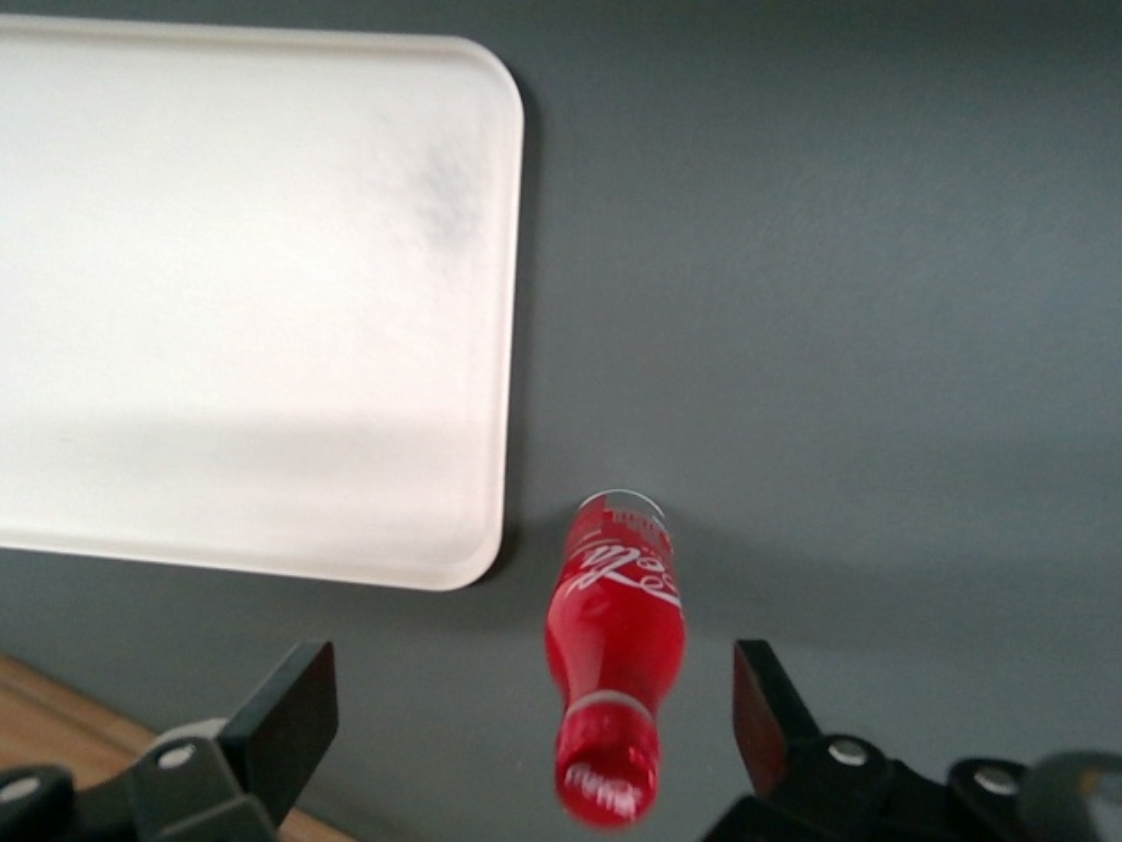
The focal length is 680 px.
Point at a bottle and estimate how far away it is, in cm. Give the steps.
Position in the image: (614, 623)
Opposite edges: (549, 659), (681, 659)
Size in pixels = 681 − 549 = 132 px
True size ≈ 4.2 cm
Depth = focal length × true size ÷ size in pixels = 680 × 4.2 ÷ 132 = 21.6 cm
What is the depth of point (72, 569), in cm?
36.7
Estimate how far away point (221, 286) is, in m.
0.338
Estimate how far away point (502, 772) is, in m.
0.368
